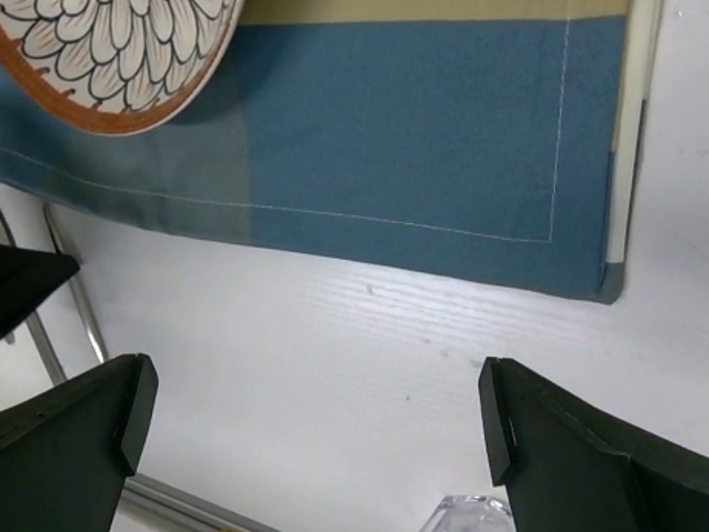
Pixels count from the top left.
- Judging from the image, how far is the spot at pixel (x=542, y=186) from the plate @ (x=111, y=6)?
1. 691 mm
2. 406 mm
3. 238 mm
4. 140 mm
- 3. 238 mm
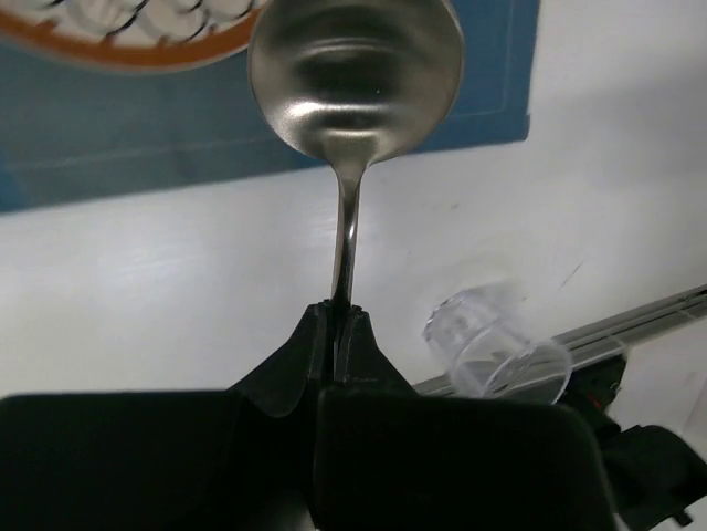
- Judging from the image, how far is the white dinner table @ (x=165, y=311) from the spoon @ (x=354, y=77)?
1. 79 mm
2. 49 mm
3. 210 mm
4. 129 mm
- 3. 210 mm
